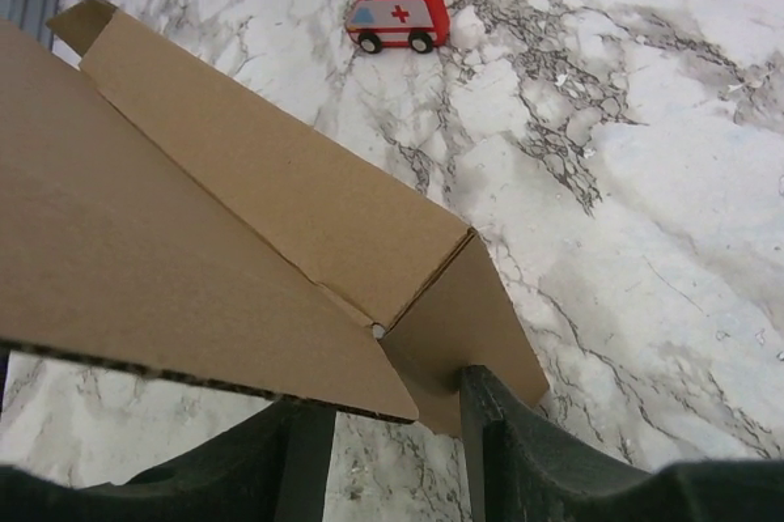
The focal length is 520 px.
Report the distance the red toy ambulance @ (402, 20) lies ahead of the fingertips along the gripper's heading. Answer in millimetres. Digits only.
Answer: 261
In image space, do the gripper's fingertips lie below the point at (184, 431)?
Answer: no
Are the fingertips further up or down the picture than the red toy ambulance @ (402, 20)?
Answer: down
